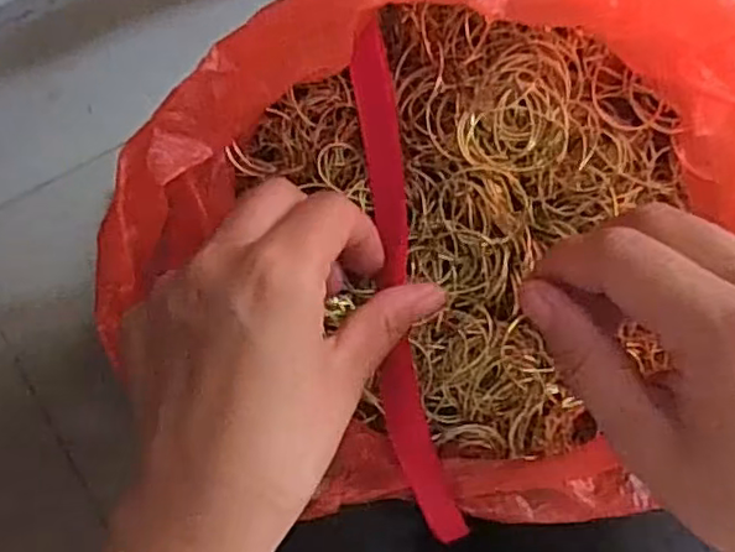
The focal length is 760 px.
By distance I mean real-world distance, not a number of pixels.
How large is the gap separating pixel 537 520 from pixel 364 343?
0.382ft

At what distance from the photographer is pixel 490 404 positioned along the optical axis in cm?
29.3

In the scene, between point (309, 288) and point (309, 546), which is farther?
point (309, 546)

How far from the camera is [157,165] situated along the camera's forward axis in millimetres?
252

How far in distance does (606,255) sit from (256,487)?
0.387 feet

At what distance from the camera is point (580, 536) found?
0.367 meters

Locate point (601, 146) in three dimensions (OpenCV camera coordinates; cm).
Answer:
(8.6, -4.7, 28.3)

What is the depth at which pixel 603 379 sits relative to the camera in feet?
0.723

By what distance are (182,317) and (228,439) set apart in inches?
1.59

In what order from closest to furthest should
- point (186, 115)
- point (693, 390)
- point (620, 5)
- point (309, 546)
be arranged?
1. point (693, 390)
2. point (620, 5)
3. point (186, 115)
4. point (309, 546)

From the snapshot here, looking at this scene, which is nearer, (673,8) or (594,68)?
(673,8)

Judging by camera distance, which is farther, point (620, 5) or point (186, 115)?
point (186, 115)

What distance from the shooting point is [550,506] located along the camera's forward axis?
0.997 feet

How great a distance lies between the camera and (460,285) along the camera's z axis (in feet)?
0.967

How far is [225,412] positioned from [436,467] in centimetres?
11.2

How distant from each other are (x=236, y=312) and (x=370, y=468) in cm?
10.8

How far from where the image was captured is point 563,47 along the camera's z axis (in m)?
0.273

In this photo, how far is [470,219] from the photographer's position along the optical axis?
0.286 metres

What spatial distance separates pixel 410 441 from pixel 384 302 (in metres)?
0.063

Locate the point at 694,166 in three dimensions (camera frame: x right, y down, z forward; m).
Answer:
(0.119, -0.040, 0.280)

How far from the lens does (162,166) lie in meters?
0.253

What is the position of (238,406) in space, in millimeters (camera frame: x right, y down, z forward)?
(-37, 37, 214)

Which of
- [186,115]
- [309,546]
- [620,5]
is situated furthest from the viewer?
[309,546]
